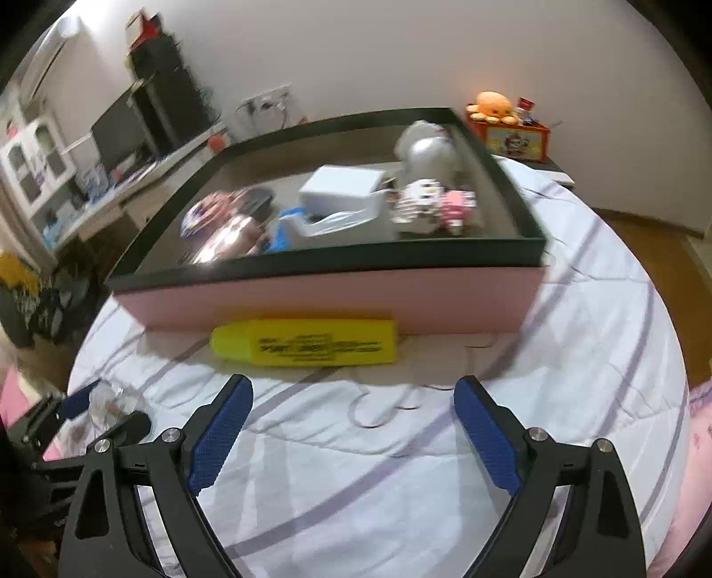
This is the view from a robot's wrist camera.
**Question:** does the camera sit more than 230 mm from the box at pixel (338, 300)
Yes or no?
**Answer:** no

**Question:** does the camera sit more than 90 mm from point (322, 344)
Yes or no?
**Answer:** yes

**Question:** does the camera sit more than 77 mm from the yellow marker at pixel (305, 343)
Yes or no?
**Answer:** yes

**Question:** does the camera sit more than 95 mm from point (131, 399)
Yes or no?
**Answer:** yes

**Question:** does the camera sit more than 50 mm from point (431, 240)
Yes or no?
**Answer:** yes

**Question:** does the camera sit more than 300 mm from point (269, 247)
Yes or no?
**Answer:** no

